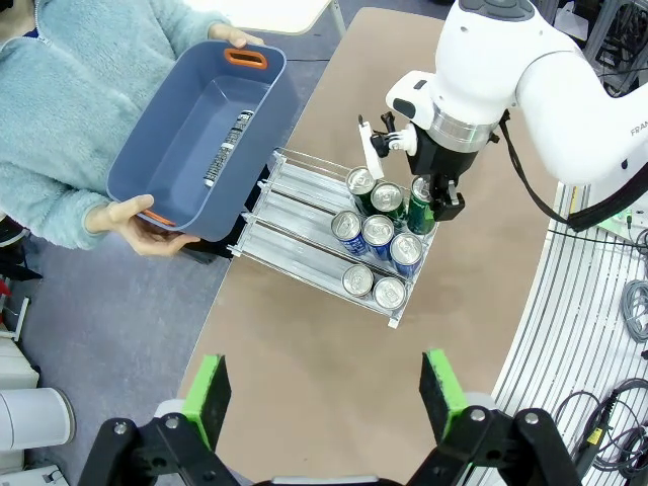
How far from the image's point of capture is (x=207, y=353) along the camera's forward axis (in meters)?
0.74

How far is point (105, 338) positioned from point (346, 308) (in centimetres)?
182.3

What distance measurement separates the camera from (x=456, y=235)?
681 millimetres

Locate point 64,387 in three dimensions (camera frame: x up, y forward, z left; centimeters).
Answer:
(-93.1, 184.2, 172.4)

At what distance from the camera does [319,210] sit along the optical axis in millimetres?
750

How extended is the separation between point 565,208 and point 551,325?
0.946 ft

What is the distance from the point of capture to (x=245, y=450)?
0.68m

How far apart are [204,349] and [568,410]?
846 millimetres

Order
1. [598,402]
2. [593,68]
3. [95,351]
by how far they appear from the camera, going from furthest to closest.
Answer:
1. [95,351]
2. [593,68]
3. [598,402]

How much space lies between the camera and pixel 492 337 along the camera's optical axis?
623 millimetres

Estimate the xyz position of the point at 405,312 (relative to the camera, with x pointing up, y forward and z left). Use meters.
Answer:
(-0.125, 0.673, -0.151)

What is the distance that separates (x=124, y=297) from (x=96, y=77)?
5.570 feet

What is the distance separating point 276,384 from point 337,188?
1.377 feet

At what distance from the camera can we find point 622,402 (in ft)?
2.00

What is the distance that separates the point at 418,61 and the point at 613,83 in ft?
5.05

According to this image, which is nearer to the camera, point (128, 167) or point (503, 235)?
point (128, 167)

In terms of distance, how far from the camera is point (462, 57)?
0.930ft

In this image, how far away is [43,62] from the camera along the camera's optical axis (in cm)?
39.8

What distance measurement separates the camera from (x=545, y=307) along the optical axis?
72.4cm

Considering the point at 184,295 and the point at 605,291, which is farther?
the point at 184,295

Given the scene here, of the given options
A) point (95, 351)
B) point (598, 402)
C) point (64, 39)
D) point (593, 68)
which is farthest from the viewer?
point (95, 351)

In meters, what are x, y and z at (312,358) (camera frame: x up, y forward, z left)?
(-0.221, 0.693, 0.026)

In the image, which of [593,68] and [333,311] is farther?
[593,68]
